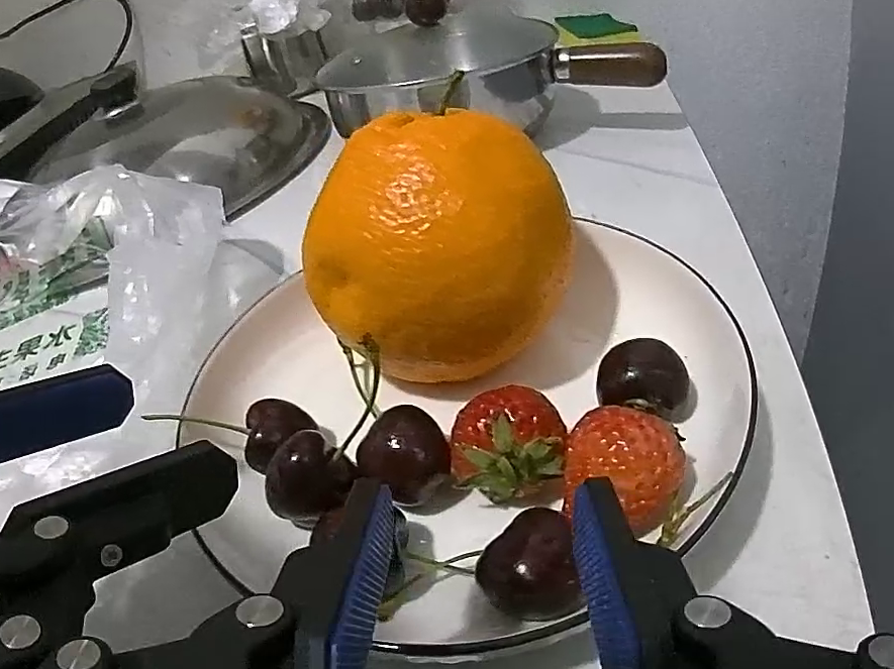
**Question:** False or true: from the camera, it is false that the wooden handle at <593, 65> is left of the orange at <441, 228>?
A) true
B) false
**Answer:** A

**Question:** Splitting the picture with one vertical line so the orange at <441, 228> and the wooden handle land on different sides, which side gets the wooden handle: right or left?
A) left
B) right
**Answer:** B

**Question:** If detections are sorted by top-left-origin y in ascending order, which comes first, the orange at <441, 228> or the wooden handle?
A) the orange
B) the wooden handle
**Answer:** B

**Question:** With scissors working down from the picture's top, which of the wooden handle or the orange at <441, 228> do they reach first?
A) the wooden handle
B) the orange
**Answer:** A

**Question:** If the camera's view of one object were obstructed by the other after lining them up, which would be getting obstructed, the wooden handle or the orange at <441, 228>?
A) the wooden handle
B) the orange
**Answer:** A

